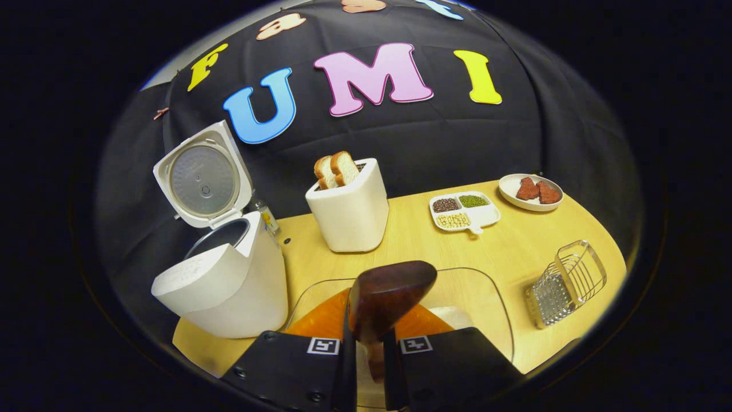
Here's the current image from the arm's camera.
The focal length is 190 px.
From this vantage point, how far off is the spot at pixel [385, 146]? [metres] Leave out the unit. 0.584
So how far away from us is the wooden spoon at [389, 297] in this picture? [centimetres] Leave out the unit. 5.8
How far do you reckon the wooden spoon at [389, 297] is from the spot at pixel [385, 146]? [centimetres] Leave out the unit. 59.8
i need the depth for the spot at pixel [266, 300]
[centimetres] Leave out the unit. 20.5
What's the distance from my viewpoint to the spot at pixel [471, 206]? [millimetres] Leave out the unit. 403
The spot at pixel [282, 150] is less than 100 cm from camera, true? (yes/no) Yes
